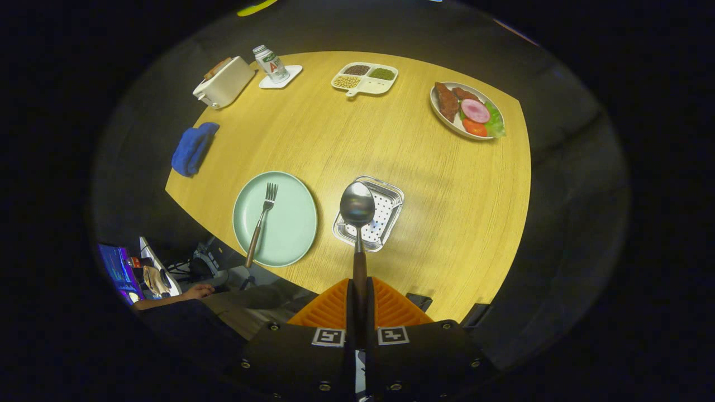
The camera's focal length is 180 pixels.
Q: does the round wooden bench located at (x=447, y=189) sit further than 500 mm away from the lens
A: No
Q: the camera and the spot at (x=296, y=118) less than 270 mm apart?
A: No
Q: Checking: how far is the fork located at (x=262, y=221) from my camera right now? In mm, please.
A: The distance from the camera to the fork located at (x=262, y=221) is 351 mm.
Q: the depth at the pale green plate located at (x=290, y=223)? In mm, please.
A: The estimated depth of the pale green plate located at (x=290, y=223) from the camera is 344 mm.
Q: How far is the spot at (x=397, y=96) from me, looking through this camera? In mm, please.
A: Relative to the camera, the spot at (x=397, y=96) sits at a depth of 362 mm.
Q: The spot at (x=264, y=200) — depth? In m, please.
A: In this image, the depth of the spot at (x=264, y=200) is roughly 0.353 m.
